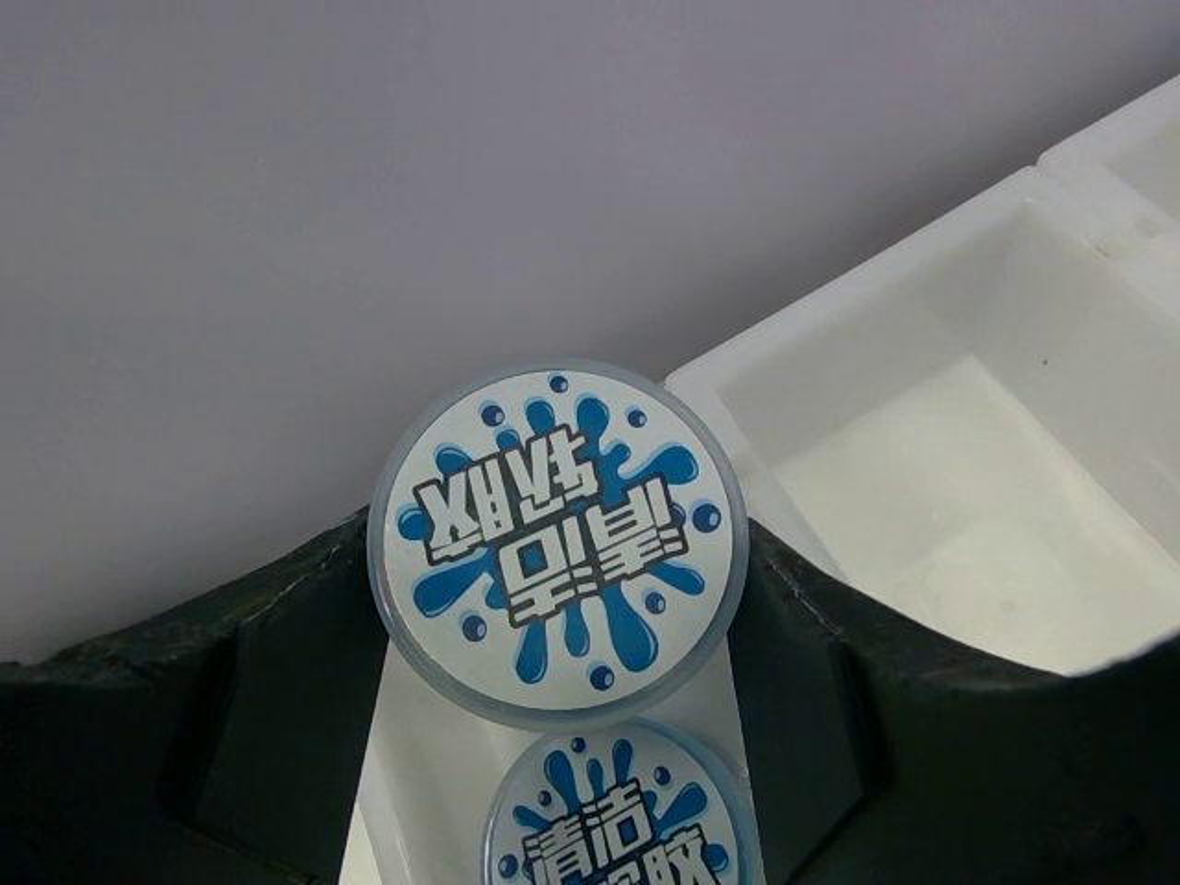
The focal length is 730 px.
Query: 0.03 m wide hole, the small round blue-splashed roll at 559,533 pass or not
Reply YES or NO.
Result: NO
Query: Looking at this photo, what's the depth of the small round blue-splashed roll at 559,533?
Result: approx. 11.1 cm
